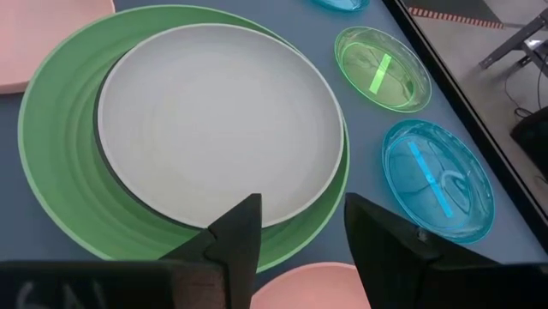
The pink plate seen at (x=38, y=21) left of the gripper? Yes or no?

yes

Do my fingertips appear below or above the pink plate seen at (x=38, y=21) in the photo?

below

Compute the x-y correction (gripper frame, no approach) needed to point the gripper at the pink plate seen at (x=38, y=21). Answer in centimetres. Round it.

left: 24 centimetres, up: 8 centimetres

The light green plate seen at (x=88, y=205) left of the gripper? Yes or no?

yes

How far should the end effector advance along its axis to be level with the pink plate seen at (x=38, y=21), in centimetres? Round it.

20 centimetres

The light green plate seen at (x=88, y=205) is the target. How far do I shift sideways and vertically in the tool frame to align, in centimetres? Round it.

left: 14 centimetres, down: 4 centimetres

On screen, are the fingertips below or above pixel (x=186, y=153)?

below

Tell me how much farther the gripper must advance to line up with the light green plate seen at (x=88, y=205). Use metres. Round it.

0.07 metres

